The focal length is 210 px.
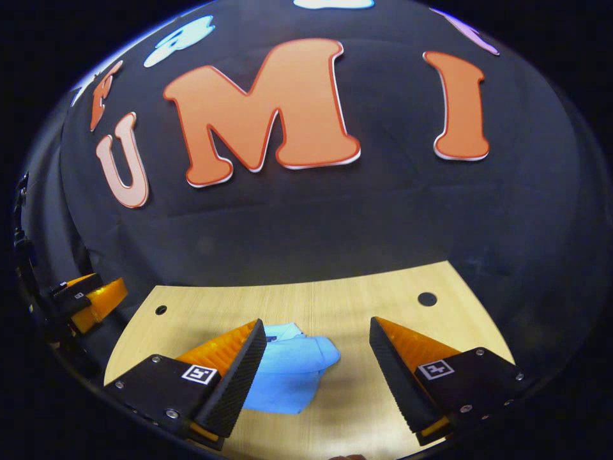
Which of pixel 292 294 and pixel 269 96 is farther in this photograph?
pixel 292 294

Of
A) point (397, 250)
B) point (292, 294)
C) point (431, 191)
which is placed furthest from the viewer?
point (292, 294)

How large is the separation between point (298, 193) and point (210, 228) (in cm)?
22.9

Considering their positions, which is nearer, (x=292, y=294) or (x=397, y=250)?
(x=397, y=250)

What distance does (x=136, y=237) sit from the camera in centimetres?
47.4

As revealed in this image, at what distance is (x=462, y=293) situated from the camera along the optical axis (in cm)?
45.6

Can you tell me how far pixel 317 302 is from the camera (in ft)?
1.91

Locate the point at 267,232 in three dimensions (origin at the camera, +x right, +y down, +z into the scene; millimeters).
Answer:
(-87, 7, 448)

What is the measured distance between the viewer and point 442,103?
26.1 centimetres

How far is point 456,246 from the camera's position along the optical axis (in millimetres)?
460

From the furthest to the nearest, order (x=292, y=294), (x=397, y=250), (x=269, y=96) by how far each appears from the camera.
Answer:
(x=292, y=294) > (x=397, y=250) > (x=269, y=96)

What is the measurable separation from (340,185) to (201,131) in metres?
0.30

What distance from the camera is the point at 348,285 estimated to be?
621 millimetres

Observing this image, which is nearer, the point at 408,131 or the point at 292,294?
the point at 408,131

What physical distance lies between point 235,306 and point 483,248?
830 millimetres

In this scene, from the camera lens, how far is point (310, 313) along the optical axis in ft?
1.79

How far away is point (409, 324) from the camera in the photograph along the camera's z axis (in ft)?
1.40

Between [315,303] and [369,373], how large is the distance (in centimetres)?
29.3

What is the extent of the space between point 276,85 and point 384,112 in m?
0.20

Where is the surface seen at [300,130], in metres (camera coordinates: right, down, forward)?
(-0.011, -0.197, 0.317)

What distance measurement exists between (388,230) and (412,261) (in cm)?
15.9

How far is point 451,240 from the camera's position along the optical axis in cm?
44.8

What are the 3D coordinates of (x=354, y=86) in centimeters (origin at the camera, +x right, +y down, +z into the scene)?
(8.2, -28.7, 26.8)
